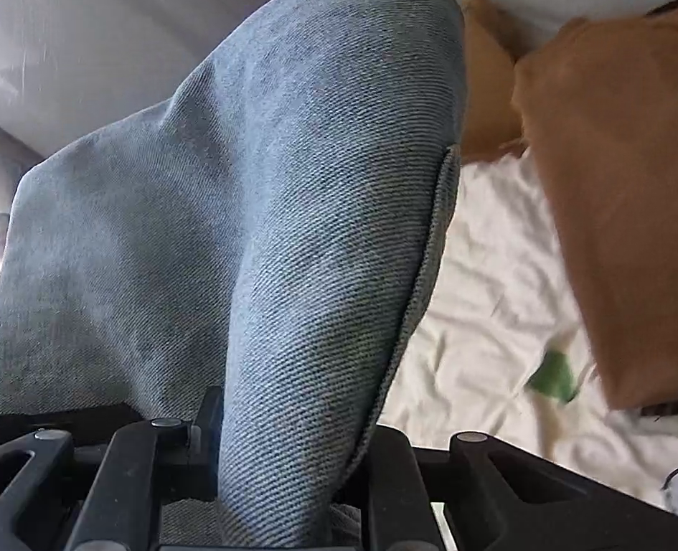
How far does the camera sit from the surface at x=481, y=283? 0.544 m
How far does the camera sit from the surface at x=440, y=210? 0.095 m
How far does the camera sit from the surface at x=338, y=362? 0.086 m
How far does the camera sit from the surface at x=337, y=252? 0.092 m
